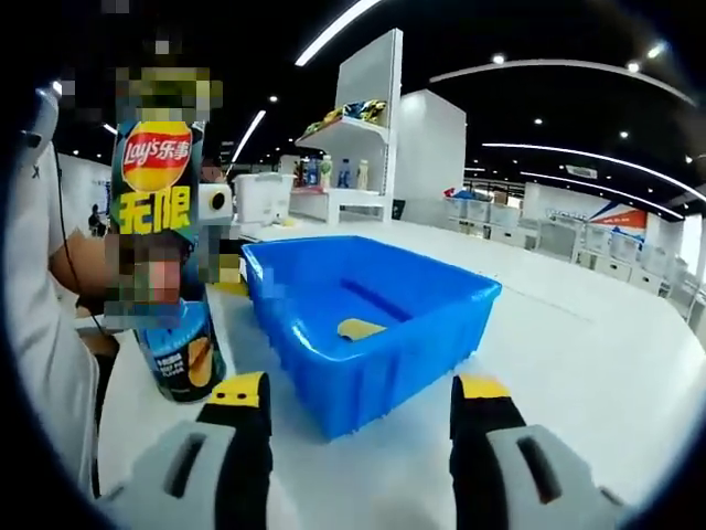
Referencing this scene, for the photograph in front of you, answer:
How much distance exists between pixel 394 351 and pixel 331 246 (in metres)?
0.23

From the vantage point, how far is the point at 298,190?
48.40 inches

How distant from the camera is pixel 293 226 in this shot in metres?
0.89

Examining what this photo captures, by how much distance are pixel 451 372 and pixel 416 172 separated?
2.84 meters

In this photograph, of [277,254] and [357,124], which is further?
[357,124]

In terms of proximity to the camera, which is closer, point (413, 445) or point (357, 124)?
point (413, 445)

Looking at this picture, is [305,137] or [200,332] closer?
[200,332]

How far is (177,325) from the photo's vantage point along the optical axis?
0.321 feet

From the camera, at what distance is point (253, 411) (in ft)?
0.22

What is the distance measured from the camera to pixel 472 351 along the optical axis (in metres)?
0.19

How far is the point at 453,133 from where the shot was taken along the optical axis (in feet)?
9.42

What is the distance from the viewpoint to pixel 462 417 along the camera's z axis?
0.215 feet

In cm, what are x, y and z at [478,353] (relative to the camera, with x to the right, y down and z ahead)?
(11.1, 8.6, 19.6)

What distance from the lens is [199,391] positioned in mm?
109

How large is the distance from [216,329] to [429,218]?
8.968 ft

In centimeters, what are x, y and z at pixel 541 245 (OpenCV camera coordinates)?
(167.3, -18.9, 173.5)

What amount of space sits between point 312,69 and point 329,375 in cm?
369.9

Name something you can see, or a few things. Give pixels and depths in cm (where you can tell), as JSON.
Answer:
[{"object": "chip container", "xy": [157, 204]}, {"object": "blue box", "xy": [364, 309], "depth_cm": 27.4}, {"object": "sleeve", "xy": [44, 330]}]
